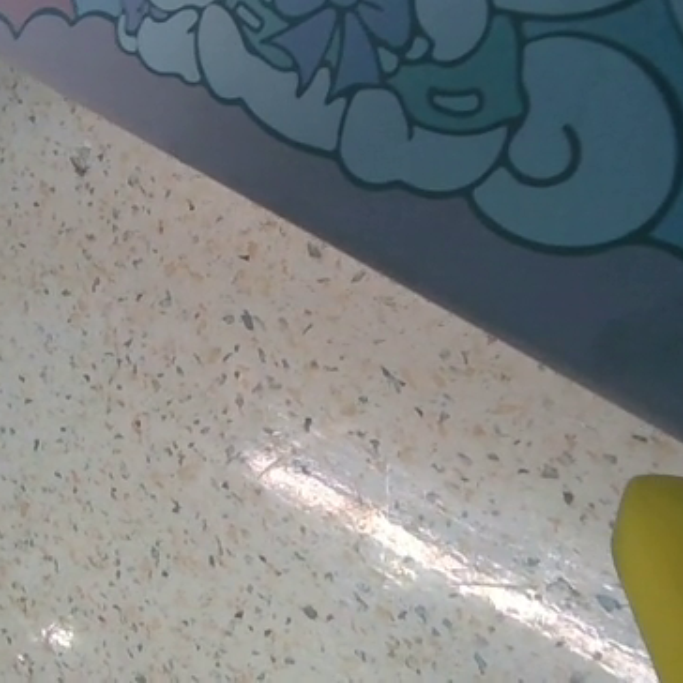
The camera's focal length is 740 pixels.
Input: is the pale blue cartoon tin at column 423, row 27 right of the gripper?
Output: Yep.
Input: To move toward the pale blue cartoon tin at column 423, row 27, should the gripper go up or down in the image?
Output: Up.
